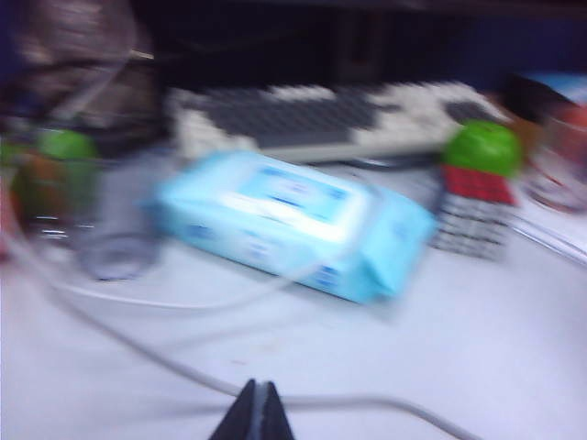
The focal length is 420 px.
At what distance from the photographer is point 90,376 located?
24.9cm

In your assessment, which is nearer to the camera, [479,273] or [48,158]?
[48,158]

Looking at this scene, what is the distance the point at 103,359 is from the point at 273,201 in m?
0.164

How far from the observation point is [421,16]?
59.3 centimetres

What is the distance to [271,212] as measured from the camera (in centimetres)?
32.9

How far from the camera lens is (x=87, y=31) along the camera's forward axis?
0.401 m

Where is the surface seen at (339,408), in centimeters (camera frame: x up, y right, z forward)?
(-11.0, 2.3, 24.6)

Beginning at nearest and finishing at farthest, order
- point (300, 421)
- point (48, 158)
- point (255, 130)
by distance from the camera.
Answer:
1. point (300, 421)
2. point (48, 158)
3. point (255, 130)

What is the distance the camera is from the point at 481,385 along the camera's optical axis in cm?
26.6

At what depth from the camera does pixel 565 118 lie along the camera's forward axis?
21.17 inches

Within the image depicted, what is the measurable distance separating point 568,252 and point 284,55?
1.341 feet

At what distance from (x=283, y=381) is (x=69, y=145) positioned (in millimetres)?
251

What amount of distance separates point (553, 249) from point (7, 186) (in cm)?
45.9

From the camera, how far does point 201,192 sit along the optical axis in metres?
0.339

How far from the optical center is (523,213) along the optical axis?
1.429ft

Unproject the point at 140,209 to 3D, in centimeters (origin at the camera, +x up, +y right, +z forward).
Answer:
(0.9, -12.7, 33.1)

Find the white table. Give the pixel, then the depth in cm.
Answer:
(477, 348), 29.0 cm
